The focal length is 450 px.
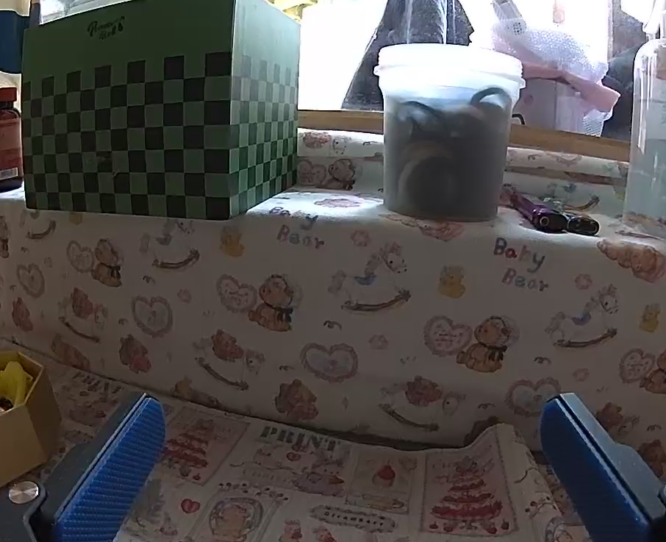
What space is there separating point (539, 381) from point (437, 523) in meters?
0.110

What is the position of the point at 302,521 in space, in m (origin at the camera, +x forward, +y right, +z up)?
(0.211, -0.017, -0.131)

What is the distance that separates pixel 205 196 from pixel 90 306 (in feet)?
0.516

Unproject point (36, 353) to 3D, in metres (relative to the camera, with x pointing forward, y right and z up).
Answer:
(0.351, -0.277, -0.077)

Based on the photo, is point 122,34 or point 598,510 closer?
point 598,510

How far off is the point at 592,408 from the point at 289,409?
20.7 centimetres

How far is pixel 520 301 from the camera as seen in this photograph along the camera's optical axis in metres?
0.246

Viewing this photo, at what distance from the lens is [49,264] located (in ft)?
1.032

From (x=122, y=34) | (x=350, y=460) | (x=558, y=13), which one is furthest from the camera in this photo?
(x=558, y=13)

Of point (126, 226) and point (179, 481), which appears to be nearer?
point (179, 481)

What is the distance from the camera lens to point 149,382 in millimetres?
326

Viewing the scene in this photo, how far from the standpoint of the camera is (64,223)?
29.8 cm

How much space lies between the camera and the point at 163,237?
0.924ft

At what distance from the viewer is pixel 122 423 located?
88 millimetres

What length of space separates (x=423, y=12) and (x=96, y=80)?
20.46 inches

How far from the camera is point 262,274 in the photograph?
274 mm

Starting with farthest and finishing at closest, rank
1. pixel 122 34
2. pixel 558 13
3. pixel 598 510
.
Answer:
1. pixel 558 13
2. pixel 122 34
3. pixel 598 510

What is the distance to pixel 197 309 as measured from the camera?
0.968 ft

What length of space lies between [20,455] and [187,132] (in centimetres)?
21.1

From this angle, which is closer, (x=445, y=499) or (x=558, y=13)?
(x=445, y=499)

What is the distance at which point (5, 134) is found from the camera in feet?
1.096

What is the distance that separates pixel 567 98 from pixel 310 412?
38.2 centimetres

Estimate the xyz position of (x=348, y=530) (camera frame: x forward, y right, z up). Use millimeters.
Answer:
(205, 7, -133)
